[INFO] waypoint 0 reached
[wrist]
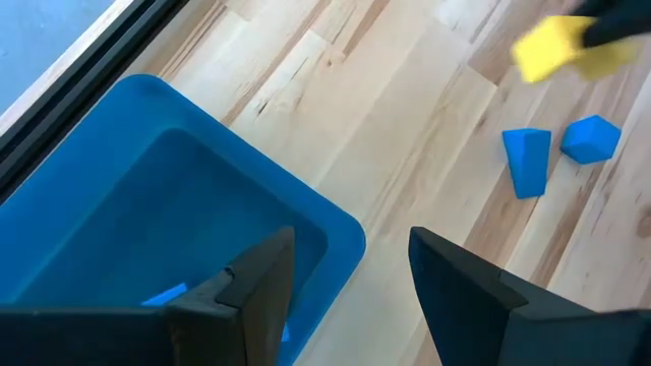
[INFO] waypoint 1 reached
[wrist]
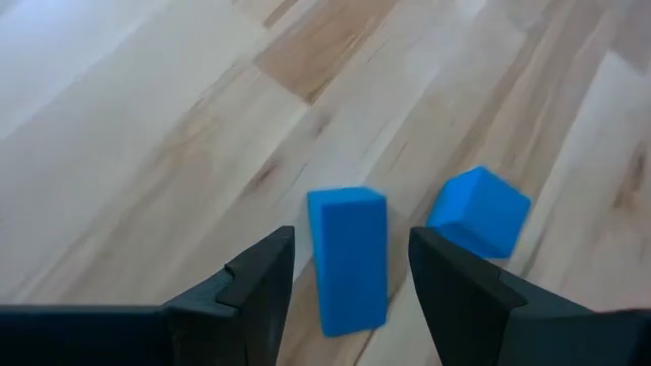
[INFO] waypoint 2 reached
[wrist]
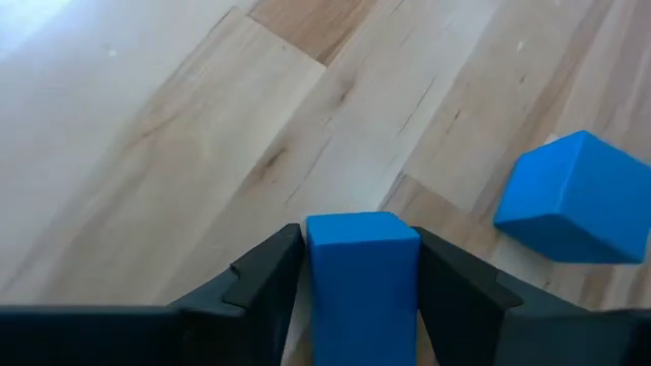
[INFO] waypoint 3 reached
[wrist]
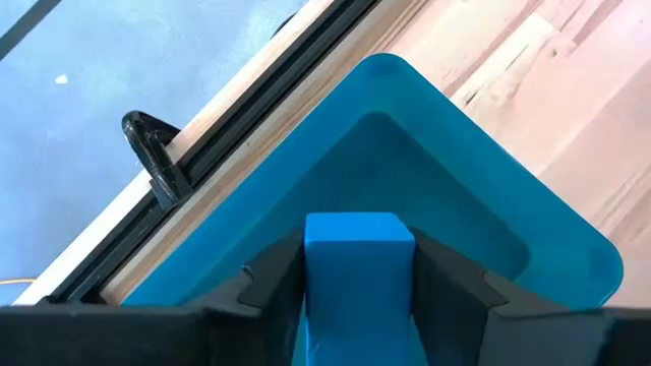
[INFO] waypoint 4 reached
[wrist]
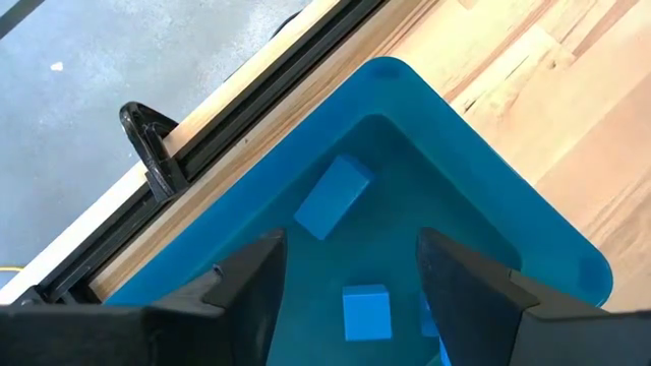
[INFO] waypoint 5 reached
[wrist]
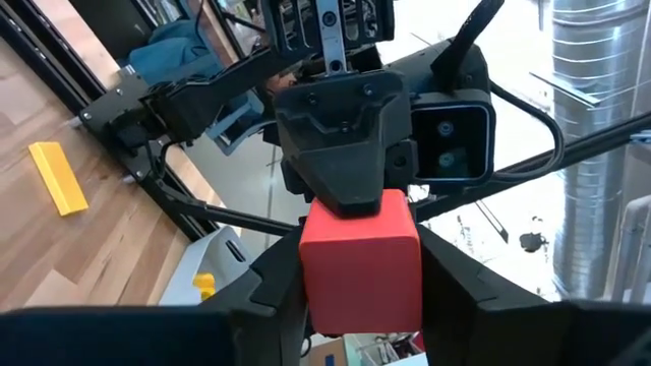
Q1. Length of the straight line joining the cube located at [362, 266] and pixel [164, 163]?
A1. It comes to 22.0 in.

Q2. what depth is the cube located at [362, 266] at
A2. About 3.3 in.

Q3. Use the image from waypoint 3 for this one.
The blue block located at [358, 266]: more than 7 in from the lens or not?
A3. No

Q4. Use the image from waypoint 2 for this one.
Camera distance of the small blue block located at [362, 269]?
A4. I'd estimate 3.4 in.

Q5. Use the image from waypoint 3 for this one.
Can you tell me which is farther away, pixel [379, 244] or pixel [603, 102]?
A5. Pixel [603, 102] is the more distant one.

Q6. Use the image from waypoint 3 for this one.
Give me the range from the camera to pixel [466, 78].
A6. It's about 10.2 in away.

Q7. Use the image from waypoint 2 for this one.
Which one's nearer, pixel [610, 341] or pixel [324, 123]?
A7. Pixel [610, 341] is closest.

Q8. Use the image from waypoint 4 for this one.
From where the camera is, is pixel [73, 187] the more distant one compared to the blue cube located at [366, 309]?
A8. Yes

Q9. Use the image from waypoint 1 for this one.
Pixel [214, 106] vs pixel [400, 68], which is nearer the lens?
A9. Looks like pixel [214, 106].

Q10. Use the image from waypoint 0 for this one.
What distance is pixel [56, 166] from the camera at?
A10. 7.8 in from the camera.

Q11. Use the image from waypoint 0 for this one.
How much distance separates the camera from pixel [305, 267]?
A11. I'd say 10.6 in.

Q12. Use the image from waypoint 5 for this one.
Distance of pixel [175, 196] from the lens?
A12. Its depth is about 22.2 in.

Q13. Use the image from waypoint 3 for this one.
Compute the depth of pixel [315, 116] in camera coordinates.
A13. Its depth is about 8.1 in.

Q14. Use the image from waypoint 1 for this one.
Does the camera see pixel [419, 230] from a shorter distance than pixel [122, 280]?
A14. Yes

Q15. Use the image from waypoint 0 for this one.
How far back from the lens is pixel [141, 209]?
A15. Its depth is about 10.1 in.

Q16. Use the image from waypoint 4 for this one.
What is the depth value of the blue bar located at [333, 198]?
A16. I'd say 9.5 in.

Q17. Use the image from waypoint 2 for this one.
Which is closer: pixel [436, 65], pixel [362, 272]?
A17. Pixel [362, 272] is closer to the camera.

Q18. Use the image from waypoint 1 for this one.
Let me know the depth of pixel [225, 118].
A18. I'd say 6.3 in.

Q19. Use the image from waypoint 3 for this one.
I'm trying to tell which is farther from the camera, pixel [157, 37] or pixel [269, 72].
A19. It's pixel [157, 37].

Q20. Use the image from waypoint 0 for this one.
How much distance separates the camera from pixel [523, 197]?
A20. Its depth is about 12.0 in.

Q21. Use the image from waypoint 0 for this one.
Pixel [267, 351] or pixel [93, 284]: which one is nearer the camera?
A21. Pixel [267, 351] is closer to the camera.

